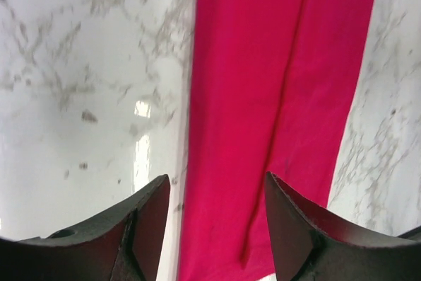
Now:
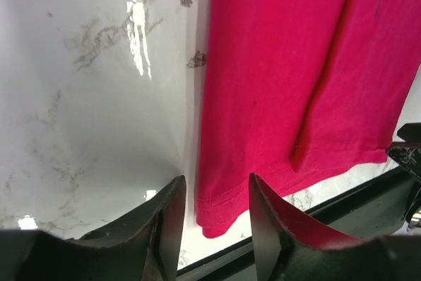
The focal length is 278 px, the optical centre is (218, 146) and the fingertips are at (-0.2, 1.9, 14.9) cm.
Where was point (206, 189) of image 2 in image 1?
[183, 280]
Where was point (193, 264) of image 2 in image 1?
out of view
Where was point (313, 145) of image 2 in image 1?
[254, 250]
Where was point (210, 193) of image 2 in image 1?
out of view
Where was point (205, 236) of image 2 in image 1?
out of view
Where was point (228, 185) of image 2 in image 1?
[197, 278]
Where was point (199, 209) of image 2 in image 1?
out of view
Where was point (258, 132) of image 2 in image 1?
[216, 243]
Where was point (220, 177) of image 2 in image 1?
[192, 272]
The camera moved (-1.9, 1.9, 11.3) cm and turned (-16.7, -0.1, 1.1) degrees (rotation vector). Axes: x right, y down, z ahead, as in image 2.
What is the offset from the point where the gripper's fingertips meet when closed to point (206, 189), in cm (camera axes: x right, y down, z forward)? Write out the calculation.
Match in image 1: (183, 280)
Lens distortion: small, but the shift is too small to rely on once the turn is undone
Depth ≈ 15.4 cm
Right of the camera = (x - centre x) × depth / focal length = (206 - 218) × 15.4 / 278 = -0.7 cm
Down from the camera = (y - centre y) × depth / focal length = (189 - 146) × 15.4 / 278 = 2.4 cm
Offset = (right, down, depth) - fingertips = (-0.7, 2.4, 15.4) - (-0.2, 1.9, 14.9) = (-0.5, 0.5, 0.5) cm
Would closing now pinch that exact spot? yes
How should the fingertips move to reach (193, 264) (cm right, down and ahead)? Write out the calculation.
Match in image 1: out of view, so can't triangulate
Depth ≈ 19.7 cm
Right of the camera = (x - centre x) × depth / focal length = (193 - 218) × 19.7 / 278 = -1.8 cm
Down from the camera = (y - centre y) × depth / focal length = (264 - 146) × 19.7 / 278 = 8.4 cm
Offset = (right, down, depth) - fingertips = (-1.8, 8.4, 19.7) - (-0.2, 1.9, 14.9) = (-1.6, 6.5, 4.8) cm
Would closing now pinch that exact spot? no
